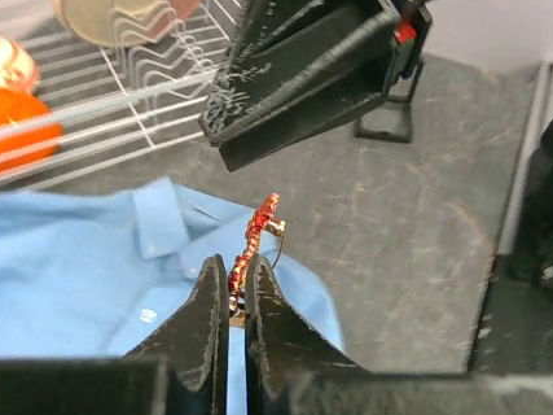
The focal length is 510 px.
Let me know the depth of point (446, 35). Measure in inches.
The depth is 30.6 in.
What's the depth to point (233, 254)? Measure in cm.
Close to 47.6 cm.
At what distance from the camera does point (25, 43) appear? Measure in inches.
28.1 in or so.
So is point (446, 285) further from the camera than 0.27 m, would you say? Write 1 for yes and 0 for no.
1
